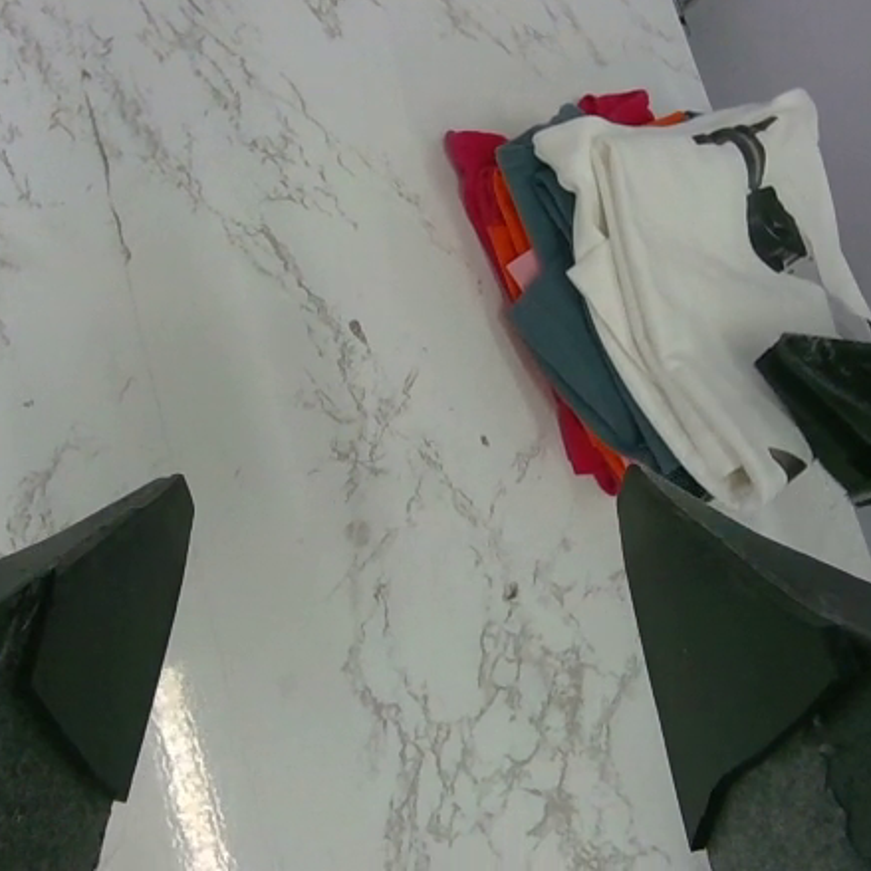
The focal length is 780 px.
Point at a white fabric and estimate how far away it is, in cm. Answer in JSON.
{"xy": [687, 306], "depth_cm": 41.1}
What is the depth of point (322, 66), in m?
0.451
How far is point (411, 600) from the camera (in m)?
0.389
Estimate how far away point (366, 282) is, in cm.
42.6
